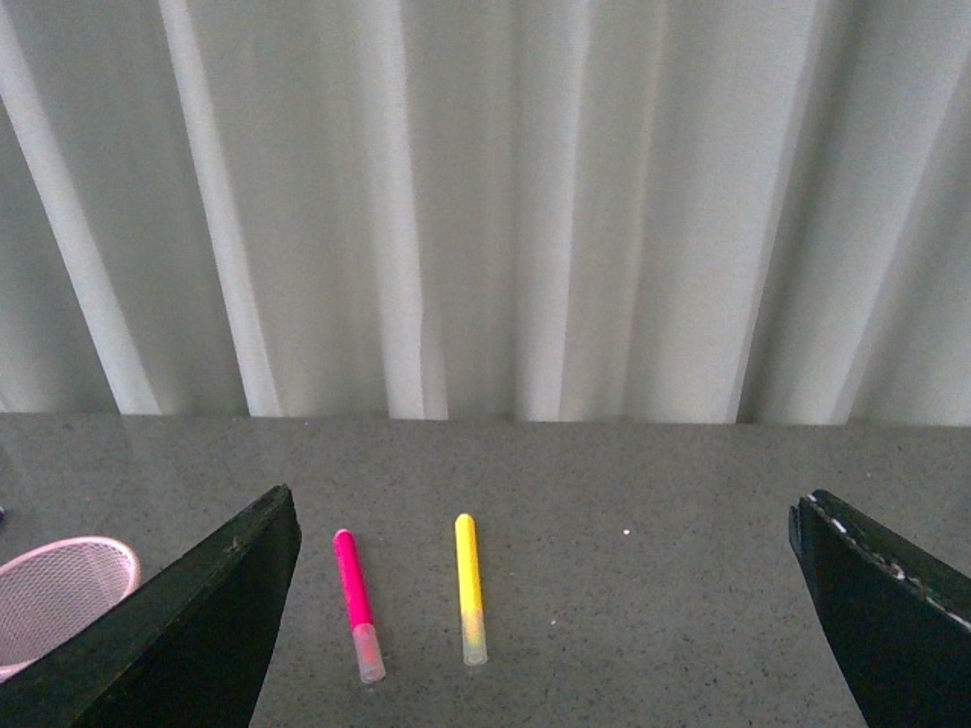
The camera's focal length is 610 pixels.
Need to know: does aligning with the yellow marker require a leftward move of the jaws?
A: Yes
B: No
Answer: A
Tell me the gap between the fingertips and the pink pen.
A: 0.380 meters
B: 0.647 meters
C: 0.224 meters
Answer: A
How far does the hand need to go straight ahead to be even with the yellow marker?
A: 0.253 meters
B: 0.375 meters
C: 0.558 meters
Answer: A
Going by the picture from the wrist, should the gripper shift up or shift down to point at the yellow marker?
A: down
B: up
Answer: A
